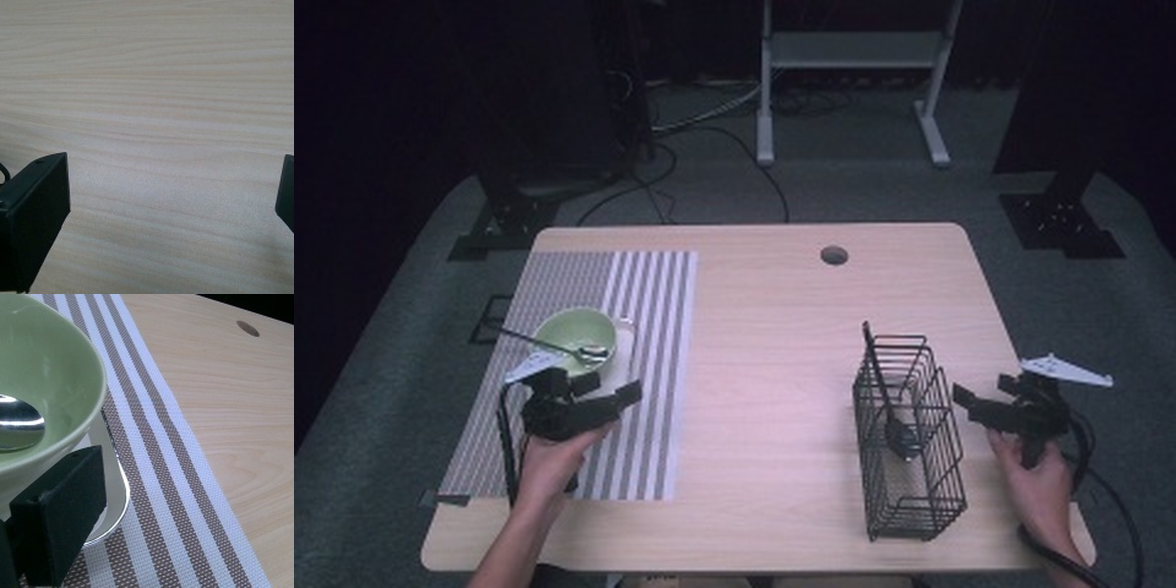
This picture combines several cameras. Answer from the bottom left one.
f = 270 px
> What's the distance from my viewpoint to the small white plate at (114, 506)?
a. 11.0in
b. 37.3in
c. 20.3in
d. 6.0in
d. 6.0in
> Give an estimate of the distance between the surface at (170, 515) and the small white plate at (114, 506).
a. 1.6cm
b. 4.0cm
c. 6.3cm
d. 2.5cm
b. 4.0cm
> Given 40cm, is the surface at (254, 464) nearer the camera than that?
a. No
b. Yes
b. Yes
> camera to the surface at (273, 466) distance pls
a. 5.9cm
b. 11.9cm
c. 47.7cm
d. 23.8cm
d. 23.8cm
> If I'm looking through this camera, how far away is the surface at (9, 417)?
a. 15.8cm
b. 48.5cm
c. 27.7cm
a. 15.8cm
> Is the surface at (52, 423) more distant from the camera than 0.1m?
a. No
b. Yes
b. Yes
